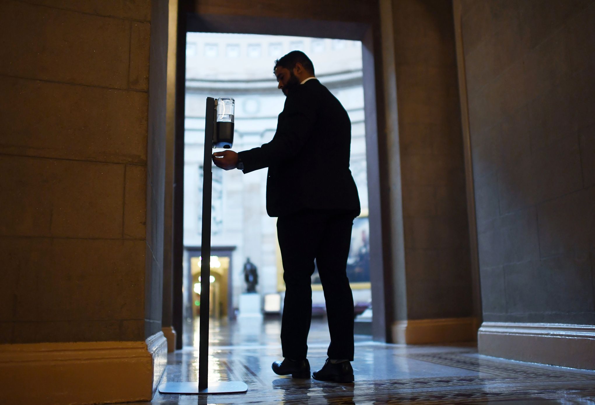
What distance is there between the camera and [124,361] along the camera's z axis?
7.02ft

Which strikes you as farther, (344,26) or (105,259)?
(344,26)

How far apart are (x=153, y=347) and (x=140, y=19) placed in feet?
4.90

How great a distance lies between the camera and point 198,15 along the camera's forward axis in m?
6.16

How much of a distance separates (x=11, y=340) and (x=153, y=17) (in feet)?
5.18

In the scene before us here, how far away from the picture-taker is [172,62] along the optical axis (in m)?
5.81

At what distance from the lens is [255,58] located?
2414cm

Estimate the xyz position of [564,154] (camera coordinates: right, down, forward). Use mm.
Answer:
(1635, -297, 3309)

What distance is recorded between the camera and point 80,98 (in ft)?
7.57

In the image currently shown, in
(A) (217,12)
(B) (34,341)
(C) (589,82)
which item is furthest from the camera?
(A) (217,12)

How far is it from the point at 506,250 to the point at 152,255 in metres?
2.59

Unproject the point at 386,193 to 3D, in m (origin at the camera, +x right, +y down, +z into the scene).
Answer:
(1.03, -0.10, 6.25)

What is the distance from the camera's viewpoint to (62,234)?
218 cm

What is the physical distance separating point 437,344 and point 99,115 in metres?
4.27

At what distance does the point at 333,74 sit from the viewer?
21.7 meters

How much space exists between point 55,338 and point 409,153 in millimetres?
4658

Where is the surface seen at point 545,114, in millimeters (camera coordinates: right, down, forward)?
(1607, -570, 3494)

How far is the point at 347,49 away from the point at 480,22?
1883cm

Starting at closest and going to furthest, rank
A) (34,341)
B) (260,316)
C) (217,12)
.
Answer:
(34,341), (217,12), (260,316)

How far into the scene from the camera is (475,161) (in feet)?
14.3

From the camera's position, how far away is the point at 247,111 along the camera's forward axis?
79.2 feet

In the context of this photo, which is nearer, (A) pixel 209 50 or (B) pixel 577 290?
(B) pixel 577 290

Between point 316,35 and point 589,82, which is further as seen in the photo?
point 316,35
